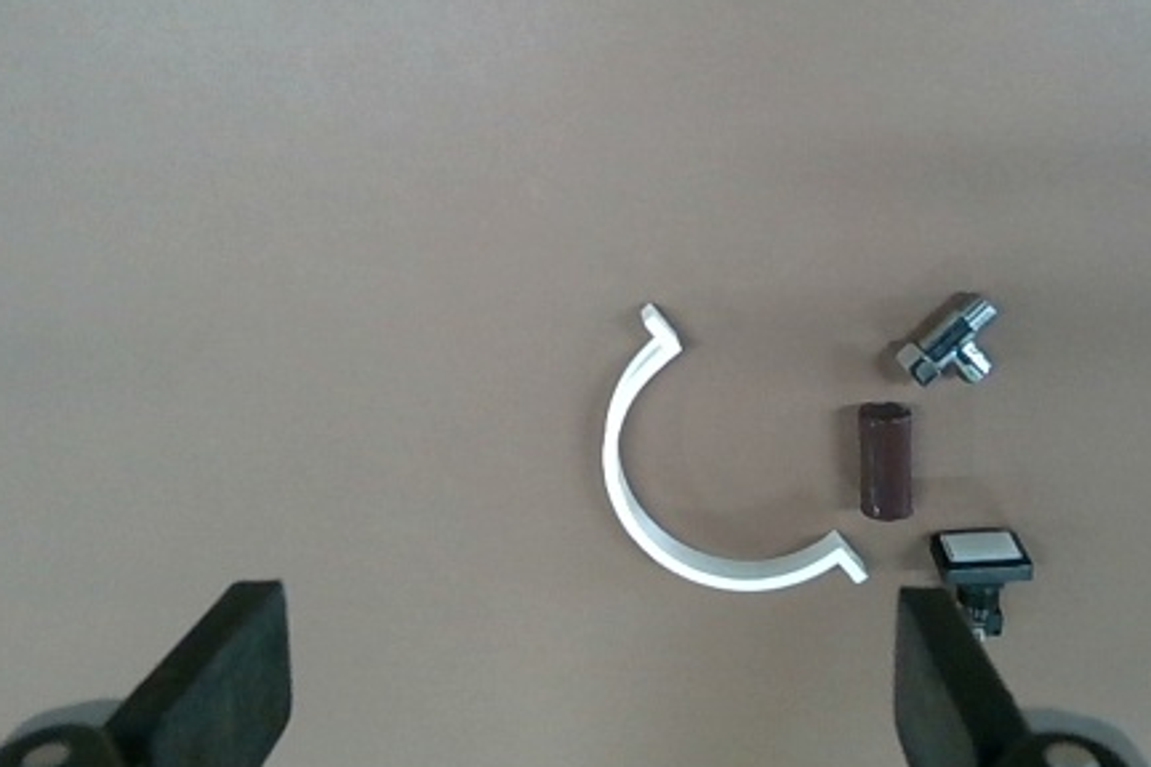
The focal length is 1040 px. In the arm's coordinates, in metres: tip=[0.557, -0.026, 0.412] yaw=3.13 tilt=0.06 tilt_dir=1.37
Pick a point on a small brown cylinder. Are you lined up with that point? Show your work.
Small brown cylinder: pixel (888, 422)
Going straight down, the gripper lands at: (646, 254)
Gap right in the picture ~ 0.131 m
Gap up in the picture ~ -0.092 m
Picture right, in the arm's axes = (cos(yaw), sin(yaw)) = (cos(3.13), sin(3.13)) = (-1.000, 0.012)
Picture up, in the arm's axes = (-sin(yaw), cos(yaw)) = (-0.012, -1.000)
Move = gap right * picture right + gap up * picture up = 0.131 * (-1.000, 0.012) + (-0.092) * (-0.012, -1.000) = (-0.130, 0.094) m
Goal = tip + move = (0.557, -0.026) + (-0.130, 0.094) = (0.427, 0.068) m
Length of the move = sqrt((-0.130)**2 + 0.094**2) = 0.160 m
Lined up (within 0.02 m)? 0.160 >= 0.02, so no
